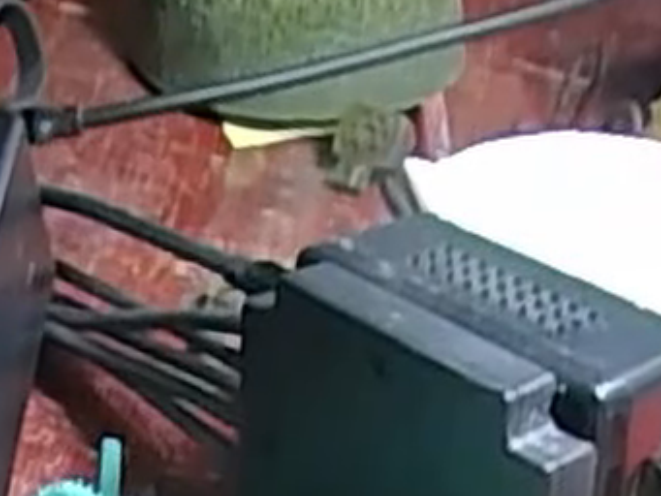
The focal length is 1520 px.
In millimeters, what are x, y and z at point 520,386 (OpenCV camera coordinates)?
(32, 23, 257)

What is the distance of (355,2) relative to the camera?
486 mm

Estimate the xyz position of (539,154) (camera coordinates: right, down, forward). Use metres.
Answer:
(0.054, -0.024, 0.393)

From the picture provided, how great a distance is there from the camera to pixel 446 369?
26.2 cm

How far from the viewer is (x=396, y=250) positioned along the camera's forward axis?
299 mm

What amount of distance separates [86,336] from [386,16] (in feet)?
0.584

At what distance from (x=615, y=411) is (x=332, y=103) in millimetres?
239

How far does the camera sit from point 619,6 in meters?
0.623

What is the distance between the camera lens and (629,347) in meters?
0.271

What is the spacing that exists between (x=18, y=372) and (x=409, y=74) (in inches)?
7.05

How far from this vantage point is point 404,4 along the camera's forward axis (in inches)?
19.43

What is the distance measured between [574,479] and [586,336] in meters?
0.030

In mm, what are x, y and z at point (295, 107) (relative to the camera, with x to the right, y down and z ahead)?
(-11, -44, 480)

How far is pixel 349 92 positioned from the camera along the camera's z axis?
49.0cm

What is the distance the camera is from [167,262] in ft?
1.371

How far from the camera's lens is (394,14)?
493 mm

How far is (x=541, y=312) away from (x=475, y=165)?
0.106 metres
